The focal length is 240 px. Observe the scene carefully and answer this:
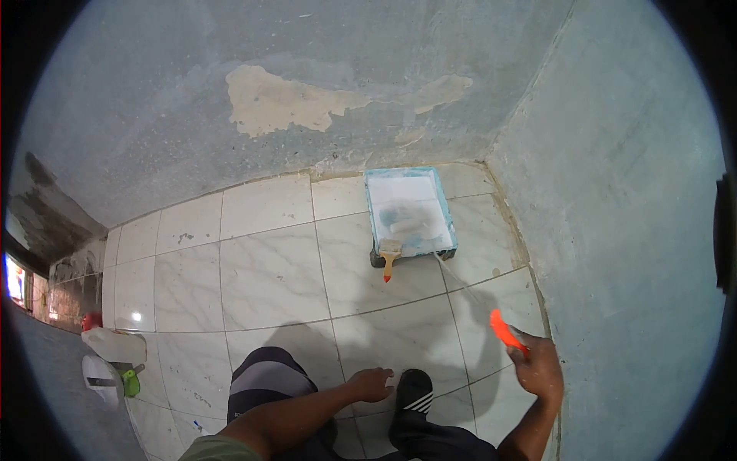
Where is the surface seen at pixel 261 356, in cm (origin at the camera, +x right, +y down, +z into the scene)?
(-23.6, 26.9, 42.6)

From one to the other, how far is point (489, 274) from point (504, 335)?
0.481m

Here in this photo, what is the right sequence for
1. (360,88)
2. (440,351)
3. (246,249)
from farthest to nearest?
(246,249) > (440,351) > (360,88)

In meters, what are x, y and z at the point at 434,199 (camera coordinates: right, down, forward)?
(0.241, -0.126, 0.869)

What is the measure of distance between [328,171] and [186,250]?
2.280 feet

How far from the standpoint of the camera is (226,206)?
2.825ft

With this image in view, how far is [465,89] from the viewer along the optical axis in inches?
26.19

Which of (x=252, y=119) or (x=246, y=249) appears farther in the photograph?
(x=246, y=249)

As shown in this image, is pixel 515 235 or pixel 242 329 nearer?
pixel 242 329

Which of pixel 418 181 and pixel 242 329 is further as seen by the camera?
pixel 418 181

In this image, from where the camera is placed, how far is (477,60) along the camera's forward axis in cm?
54.6

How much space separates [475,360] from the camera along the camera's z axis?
0.683 metres

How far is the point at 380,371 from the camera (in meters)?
0.510

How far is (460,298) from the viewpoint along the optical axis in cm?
76.9

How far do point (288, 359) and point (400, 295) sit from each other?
41.8 cm

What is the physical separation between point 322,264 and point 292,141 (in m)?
0.447

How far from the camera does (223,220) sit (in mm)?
838

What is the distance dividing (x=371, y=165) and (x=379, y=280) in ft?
1.517

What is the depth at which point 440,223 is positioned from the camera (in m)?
0.814

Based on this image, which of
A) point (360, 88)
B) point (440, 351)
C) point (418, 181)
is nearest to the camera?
point (360, 88)

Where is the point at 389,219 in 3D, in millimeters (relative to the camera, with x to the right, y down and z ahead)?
(65, -47, 822)

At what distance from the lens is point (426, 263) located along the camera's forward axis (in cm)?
80.1

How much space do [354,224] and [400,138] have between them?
383 millimetres
